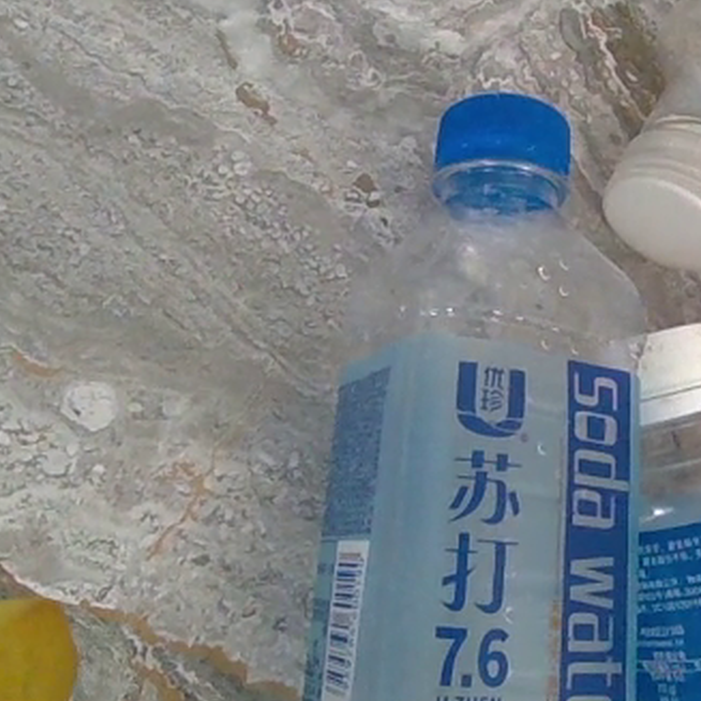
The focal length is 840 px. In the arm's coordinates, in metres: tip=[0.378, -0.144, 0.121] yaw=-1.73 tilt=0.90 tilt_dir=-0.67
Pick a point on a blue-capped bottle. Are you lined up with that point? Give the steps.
Blue-capped bottle: at (468, 607)
Spot straight below the gripper: (234, 615)
Error right in the picture ≈ 0.024 m
Error up in the picture ≈ 0.003 m
Picture right, in the arm's axes = (cos(yaw), sin(yaw)) = (cos(-1.73), sin(-1.73)) = (-0.159, -0.987)
Picture up, in the arm's axes = (-sin(yaw), cos(yaw)) = (0.987, -0.159)
Move = error right × picture right + error up × picture up = 0.024 × (-0.159, -0.987) + 0.003 × (0.987, -0.159) = (-0.001, -0.024) m
Target = tip + move = (0.378, -0.144) + (-0.001, -0.024) = (0.377, -0.168) m
Length of the move = √((-0.001)² + (-0.024)²) = 0.024 m
Lined up (within 0.02 m)? 0.024 ≥ 0.02, so no
